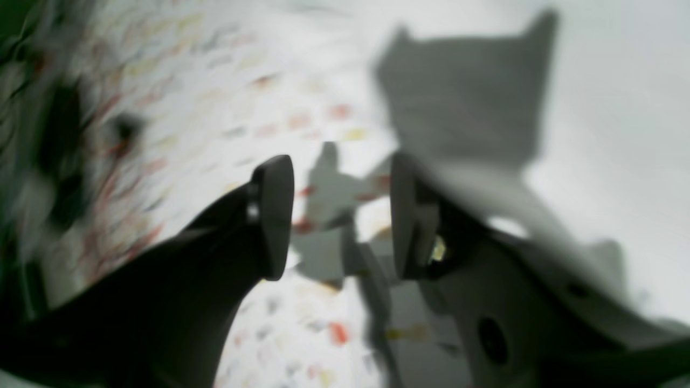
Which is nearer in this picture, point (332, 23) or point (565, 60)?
point (565, 60)

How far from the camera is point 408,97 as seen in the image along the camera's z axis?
125mm

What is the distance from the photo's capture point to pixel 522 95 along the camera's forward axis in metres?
0.10

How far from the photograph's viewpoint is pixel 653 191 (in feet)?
0.27

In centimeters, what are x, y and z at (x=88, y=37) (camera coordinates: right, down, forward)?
(-30.9, -18.8, 33.8)

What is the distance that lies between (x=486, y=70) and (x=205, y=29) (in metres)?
0.21

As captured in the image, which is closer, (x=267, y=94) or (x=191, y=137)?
(x=267, y=94)

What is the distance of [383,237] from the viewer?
136 millimetres

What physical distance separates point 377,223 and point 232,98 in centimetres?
13.8

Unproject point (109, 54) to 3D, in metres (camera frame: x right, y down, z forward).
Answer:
(-0.260, -0.154, 0.311)

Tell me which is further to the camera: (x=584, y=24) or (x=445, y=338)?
(x=445, y=338)

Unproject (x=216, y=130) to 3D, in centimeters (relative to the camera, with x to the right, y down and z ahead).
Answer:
(-9.9, -4.9, 21.5)

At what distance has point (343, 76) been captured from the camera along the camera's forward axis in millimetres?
143

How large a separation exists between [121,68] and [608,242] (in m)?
0.41

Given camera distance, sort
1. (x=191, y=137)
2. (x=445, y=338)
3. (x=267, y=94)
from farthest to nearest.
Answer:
(x=191, y=137)
(x=267, y=94)
(x=445, y=338)

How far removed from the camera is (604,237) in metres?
0.09

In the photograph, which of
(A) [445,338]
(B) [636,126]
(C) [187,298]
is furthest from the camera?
(A) [445,338]

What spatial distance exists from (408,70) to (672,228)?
10.0 centimetres

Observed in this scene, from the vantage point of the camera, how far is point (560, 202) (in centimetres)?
9.5

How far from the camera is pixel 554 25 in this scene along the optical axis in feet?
0.30

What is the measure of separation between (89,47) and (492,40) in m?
0.45

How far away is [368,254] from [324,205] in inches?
1.41

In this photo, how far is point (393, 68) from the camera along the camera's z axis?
128mm
